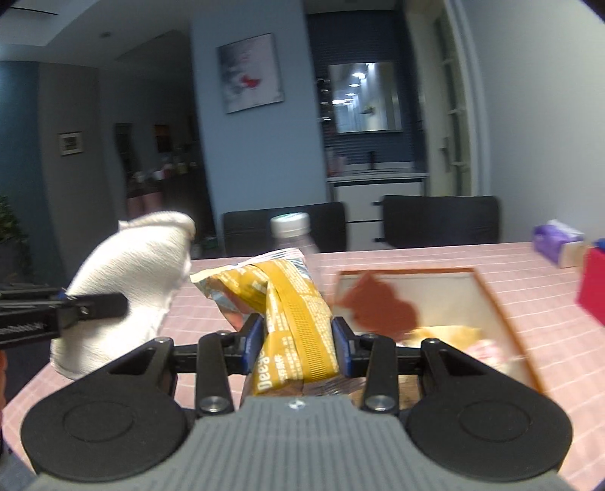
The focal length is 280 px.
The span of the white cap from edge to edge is 26 mm.
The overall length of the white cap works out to 43 mm.
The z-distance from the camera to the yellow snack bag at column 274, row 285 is 146 mm.
